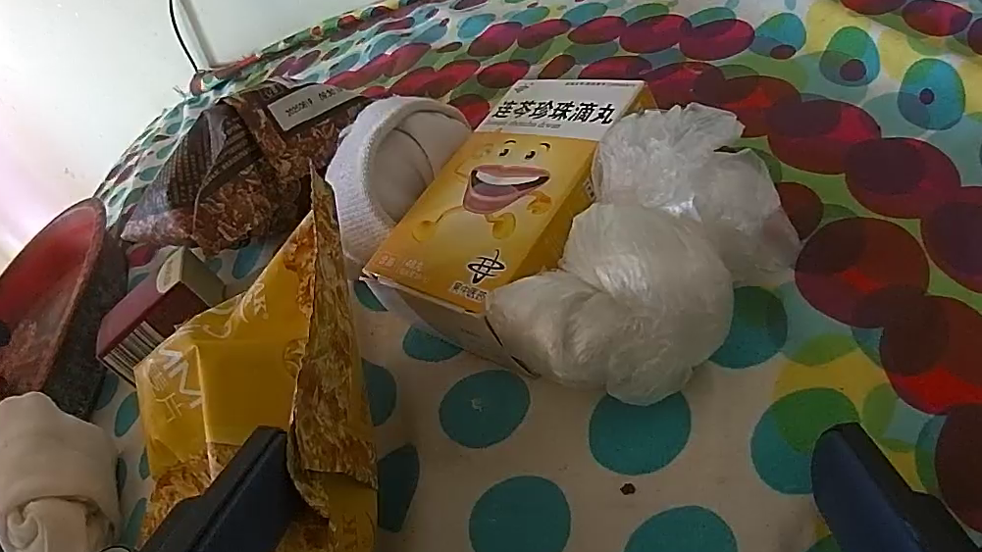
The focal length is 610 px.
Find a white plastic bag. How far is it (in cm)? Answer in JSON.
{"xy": [664, 161], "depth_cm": 12.9}
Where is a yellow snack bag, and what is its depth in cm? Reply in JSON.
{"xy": [277, 360], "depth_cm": 12.0}
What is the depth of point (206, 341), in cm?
12.0
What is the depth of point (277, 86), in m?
0.235
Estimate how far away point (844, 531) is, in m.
0.090
